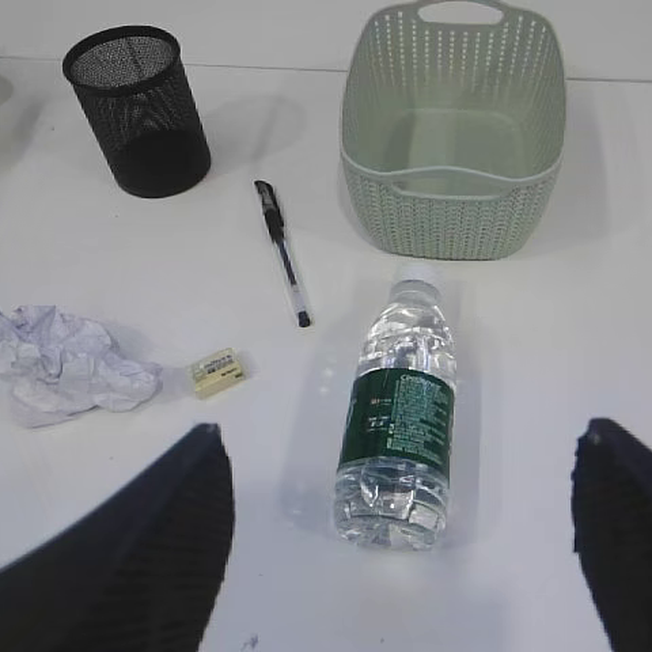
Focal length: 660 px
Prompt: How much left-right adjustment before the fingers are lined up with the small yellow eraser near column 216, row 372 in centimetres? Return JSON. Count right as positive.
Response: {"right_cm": -11.1}

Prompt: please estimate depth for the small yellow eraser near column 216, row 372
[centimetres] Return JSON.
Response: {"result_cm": 42.5}

